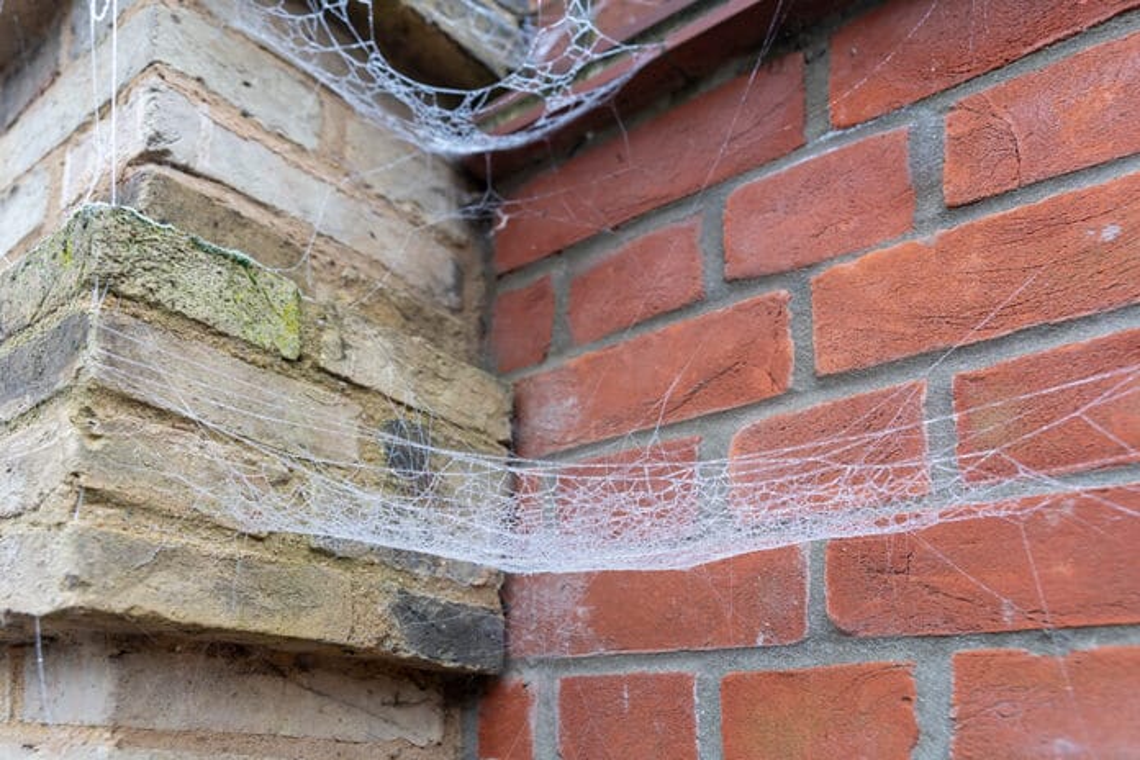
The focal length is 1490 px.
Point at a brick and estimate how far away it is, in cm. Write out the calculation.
Position in the image: (226, 696)
Endpoints: (23, 677), (443, 713)
Apparent size = √((443 - 23)² + (713 - 677)²) = 422 px
True size ≈ 18.6 cm
Depth = focal length × true size / apparent size = 1490 × 18.6 / 422 = 65.7 cm
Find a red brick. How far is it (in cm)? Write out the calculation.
Position in the image: (655, 162)
Endpoints: (495, 244), (803, 90)
Apparent size = √((803 - 495)² + (244 - 90)²) = 344 px
True size ≈ 17.9 cm
Depth = focal length × true size / apparent size = 1490 × 17.9 / 344 = 77.5 cm
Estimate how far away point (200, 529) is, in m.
0.65
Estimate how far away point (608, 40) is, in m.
0.79
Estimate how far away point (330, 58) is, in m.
0.80
